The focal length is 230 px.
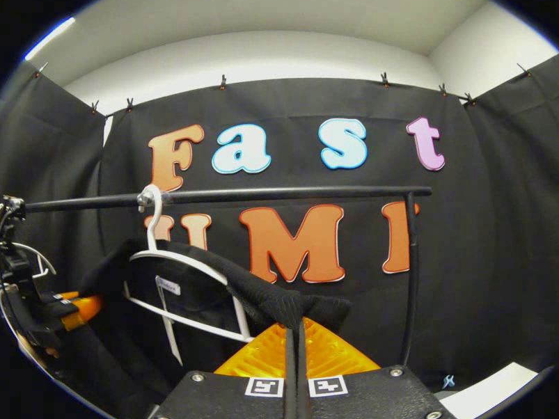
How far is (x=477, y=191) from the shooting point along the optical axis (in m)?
0.818

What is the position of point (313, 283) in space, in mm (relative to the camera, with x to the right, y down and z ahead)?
(128, 320, 797)

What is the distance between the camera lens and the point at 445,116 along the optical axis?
89.6 centimetres

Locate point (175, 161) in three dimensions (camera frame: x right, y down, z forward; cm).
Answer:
(-47.5, -24.5, 90.9)

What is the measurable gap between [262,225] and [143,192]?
57.1cm

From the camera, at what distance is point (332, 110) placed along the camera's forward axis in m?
0.917

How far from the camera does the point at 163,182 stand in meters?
0.897

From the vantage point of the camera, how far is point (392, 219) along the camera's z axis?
2.651 ft

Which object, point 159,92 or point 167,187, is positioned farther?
point 159,92

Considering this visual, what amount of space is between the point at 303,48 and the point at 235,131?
0.898m

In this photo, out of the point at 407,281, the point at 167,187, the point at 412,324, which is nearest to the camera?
the point at 412,324

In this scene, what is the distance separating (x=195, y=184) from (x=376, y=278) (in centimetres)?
86.1

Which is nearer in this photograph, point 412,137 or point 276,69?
point 412,137

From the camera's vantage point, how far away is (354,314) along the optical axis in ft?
2.544

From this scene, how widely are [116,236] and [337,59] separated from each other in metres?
1.682

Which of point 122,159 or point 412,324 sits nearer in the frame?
point 412,324

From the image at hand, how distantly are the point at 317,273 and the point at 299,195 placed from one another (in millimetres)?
567

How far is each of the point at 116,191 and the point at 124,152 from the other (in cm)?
24.4

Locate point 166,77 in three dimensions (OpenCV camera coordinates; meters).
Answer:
(-0.751, -0.978, 1.066)

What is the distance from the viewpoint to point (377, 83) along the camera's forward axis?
0.950m

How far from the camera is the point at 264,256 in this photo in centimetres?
81.1

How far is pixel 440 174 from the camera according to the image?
2.757 ft

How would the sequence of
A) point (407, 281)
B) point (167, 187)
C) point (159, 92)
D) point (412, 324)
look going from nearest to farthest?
point (412, 324) → point (407, 281) → point (167, 187) → point (159, 92)
